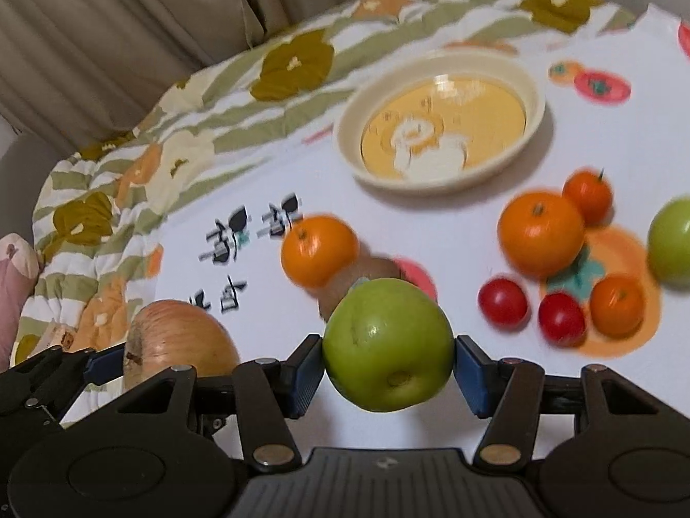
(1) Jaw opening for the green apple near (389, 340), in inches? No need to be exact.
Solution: approximately 2 in
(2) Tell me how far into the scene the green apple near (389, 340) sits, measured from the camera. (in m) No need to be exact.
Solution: approximately 0.12 m
